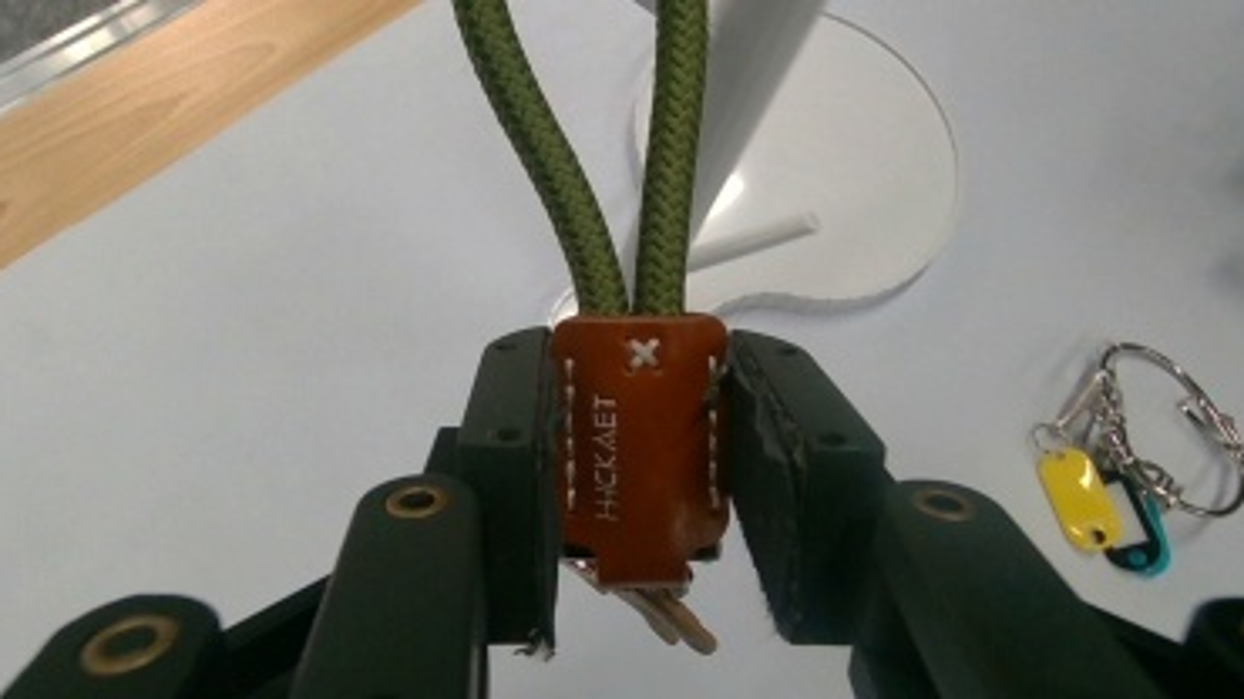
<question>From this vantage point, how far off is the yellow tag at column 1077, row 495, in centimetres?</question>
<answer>33.1</answer>
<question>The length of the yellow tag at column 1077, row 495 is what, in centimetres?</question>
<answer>5.1</answer>
